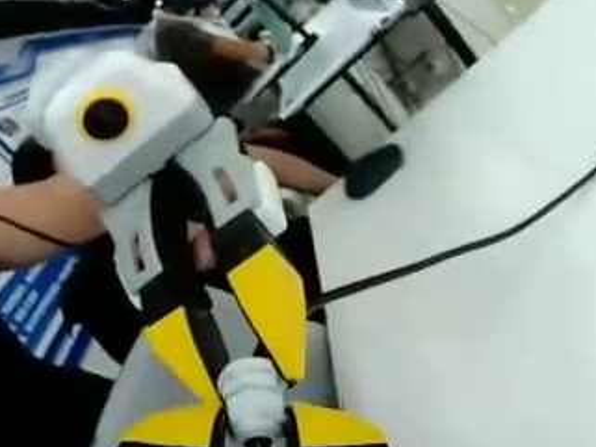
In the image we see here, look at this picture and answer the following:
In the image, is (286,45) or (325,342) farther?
(286,45)

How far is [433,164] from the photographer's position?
1.529 ft

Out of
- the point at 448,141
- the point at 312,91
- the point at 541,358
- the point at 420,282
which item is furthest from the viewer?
the point at 312,91

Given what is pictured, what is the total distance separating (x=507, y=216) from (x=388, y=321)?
146 millimetres

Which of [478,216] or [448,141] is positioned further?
[448,141]

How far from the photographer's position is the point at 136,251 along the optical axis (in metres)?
0.178

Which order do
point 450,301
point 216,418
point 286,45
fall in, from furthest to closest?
point 286,45 → point 450,301 → point 216,418

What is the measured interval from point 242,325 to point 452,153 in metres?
0.316

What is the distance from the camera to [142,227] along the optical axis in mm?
181

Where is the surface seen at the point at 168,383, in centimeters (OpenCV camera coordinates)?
(-10.3, 13.3, 29.2)

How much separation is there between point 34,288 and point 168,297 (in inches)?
61.14

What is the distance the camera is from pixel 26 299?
127.4cm

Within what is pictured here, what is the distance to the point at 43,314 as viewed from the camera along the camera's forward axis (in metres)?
1.307

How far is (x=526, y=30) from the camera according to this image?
489 millimetres

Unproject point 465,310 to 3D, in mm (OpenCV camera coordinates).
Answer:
(137, 70, 294)

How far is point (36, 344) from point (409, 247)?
4.772 feet

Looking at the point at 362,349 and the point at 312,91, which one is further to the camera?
the point at 312,91

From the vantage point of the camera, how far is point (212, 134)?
19.0 cm

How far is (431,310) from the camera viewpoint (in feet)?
1.053

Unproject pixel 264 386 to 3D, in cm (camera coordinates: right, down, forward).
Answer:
(-0.9, 5.1, 11.6)

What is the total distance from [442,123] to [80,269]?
0.783m

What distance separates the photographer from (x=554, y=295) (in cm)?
23.8

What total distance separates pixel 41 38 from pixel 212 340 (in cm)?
310.5
